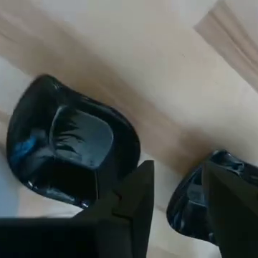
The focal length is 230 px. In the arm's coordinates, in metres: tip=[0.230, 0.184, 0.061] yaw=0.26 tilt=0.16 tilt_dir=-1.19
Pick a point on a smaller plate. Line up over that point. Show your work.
Smaller plate: pixel (188, 210)
Spot straight below the gripper: (169, 107)
Error right in the image ≈ 0.016 m
Error up in the image ≈ -0.078 m
Image right, in the arm's axes = (cos(yaw), sin(yaw)) = (cos(0.26), sin(0.26)) = (0.966, 0.257)
Image up, in the arm's axes = (-sin(yaw), cos(yaw)) = (-0.257, 0.966)
Move = error right × image right + error up × image up = 0.016 × (0.966, 0.257) + (-0.078) × (-0.257, 0.966) = (0.036, -0.071) m
Target = tip + move = (0.230, 0.184) + (0.036, -0.071) = (0.266, 0.113) m
Distance to move = √(0.036² + (-0.071)²) = 0.080 m
Lined up already (within 0.02 m)? 0.080 ≥ 0.02, so no
